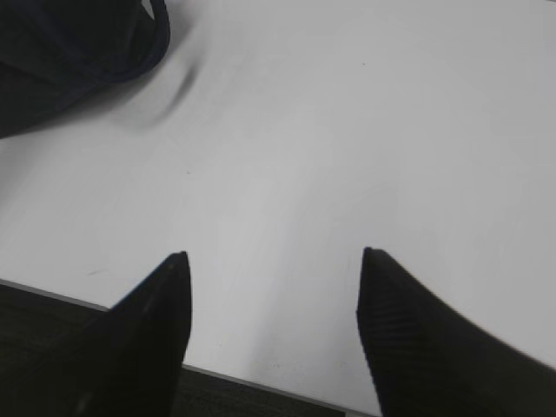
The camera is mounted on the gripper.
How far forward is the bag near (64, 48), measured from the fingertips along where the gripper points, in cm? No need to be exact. 29
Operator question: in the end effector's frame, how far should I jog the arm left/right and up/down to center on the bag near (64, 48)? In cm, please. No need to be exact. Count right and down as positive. -17, -3
